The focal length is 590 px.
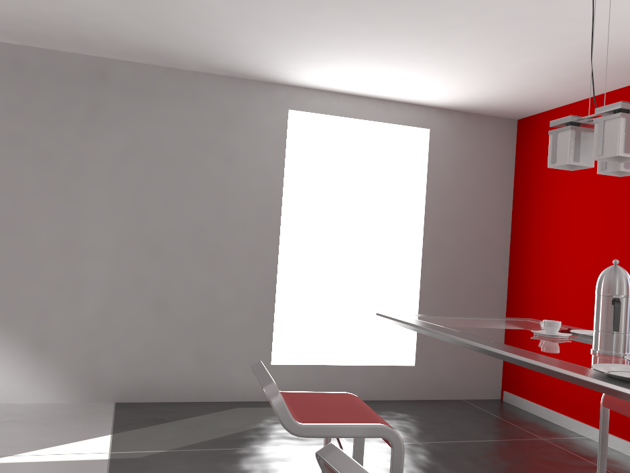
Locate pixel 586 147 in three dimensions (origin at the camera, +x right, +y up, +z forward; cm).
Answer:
(86, 28, 189)

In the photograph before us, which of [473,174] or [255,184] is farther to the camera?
[473,174]

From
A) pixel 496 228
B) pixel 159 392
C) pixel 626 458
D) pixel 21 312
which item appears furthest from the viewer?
pixel 496 228

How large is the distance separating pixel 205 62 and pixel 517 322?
3017 mm

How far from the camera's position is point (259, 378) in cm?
186

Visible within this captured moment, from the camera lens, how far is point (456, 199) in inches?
211

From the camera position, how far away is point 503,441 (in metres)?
4.19

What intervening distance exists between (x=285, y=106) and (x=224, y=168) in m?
0.73

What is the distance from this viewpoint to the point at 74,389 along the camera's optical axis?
4.42 m

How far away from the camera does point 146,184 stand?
4.58m

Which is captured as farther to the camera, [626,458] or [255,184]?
[255,184]

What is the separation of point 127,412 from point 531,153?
4001 mm

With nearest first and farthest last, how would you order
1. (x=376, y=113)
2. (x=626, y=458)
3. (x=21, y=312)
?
1. (x=626, y=458)
2. (x=21, y=312)
3. (x=376, y=113)

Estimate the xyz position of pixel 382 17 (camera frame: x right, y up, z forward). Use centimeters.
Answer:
(38, 125, 339)

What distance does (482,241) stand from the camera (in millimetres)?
5451

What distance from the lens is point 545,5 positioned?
309 centimetres

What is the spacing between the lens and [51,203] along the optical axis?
14.4ft

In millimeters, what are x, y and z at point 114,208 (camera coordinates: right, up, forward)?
(-1519, 214, 4508)

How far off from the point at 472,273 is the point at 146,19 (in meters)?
3.46

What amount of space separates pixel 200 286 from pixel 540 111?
328 centimetres

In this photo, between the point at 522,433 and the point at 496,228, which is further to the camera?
the point at 496,228

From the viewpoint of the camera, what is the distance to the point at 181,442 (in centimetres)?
371

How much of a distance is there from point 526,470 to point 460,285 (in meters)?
2.00
